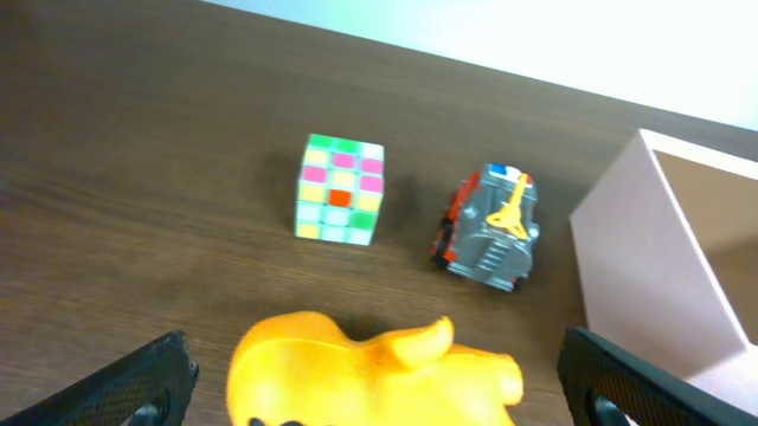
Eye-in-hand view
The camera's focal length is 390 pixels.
A curtain is raised over the photo from its bottom edge. Which of the cube at (340, 181) or the smooth yellow plastic animal toy at (312, 378) gets covered first? -> the smooth yellow plastic animal toy
With +z pointing forward from the camera, does the cube at (340, 181) have the greater z coordinate compared with the smooth yellow plastic animal toy at (312, 378)? -> yes
If y grows downward from the top of the photo, does the cube at (340, 181) have a bigger y than the smooth yellow plastic animal toy at (312, 378)? -> no
